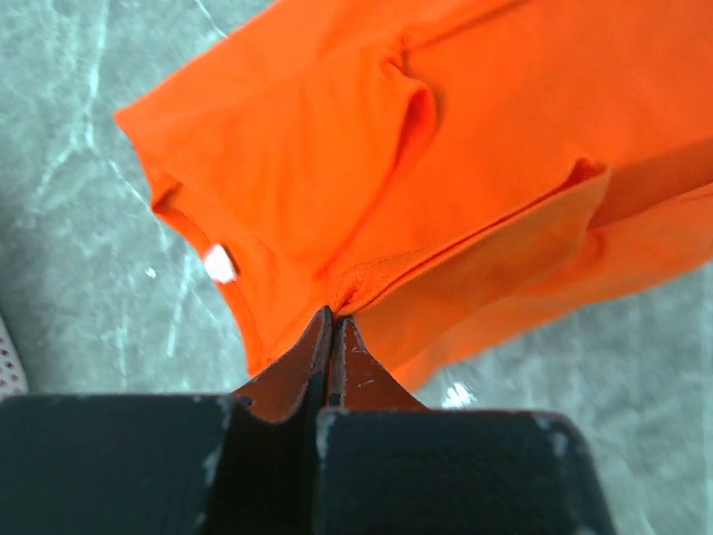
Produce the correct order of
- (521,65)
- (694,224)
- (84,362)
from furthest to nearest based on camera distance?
(84,362) > (521,65) > (694,224)

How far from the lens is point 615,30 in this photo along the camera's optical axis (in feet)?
0.830

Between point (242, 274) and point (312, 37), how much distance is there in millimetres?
170

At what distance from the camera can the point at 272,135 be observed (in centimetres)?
29.4

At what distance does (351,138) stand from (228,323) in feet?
0.531

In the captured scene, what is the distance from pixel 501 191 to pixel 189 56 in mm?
245

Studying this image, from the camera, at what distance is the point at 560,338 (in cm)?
27.8

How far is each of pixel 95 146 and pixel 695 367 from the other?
44.9 centimetres

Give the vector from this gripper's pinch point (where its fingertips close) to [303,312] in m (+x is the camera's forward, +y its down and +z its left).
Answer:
(0.156, 0.012, 0.030)

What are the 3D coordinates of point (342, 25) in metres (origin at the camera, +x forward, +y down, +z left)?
(0.283, -0.160, 0.008)

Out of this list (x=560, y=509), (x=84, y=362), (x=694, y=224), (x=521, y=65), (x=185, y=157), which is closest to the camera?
(x=560, y=509)

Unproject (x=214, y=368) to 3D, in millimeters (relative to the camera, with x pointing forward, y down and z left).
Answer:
(332, 75, 107)

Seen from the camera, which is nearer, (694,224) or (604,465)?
(694,224)

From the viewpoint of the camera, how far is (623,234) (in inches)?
9.59

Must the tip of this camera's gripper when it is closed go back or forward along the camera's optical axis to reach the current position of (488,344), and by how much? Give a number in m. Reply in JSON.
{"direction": "forward", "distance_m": 0.135}

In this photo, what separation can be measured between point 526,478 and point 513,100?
0.277 meters

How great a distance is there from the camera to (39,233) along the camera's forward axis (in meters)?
0.359

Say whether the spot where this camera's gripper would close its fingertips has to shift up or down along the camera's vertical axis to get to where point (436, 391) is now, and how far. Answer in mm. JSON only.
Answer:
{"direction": "down", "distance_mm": 65}

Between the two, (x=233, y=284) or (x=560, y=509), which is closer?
(x=560, y=509)

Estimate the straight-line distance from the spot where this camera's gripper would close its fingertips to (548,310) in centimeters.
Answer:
16.8

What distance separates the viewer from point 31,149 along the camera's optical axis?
0.355m

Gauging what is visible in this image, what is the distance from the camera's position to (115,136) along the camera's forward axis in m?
0.337

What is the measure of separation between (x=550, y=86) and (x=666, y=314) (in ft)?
0.512

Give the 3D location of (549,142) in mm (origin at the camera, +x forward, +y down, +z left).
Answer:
(265, -78, -119)

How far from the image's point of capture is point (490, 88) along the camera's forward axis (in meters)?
0.267

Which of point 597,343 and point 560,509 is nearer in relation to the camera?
point 560,509

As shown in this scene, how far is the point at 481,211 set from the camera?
0.903 feet
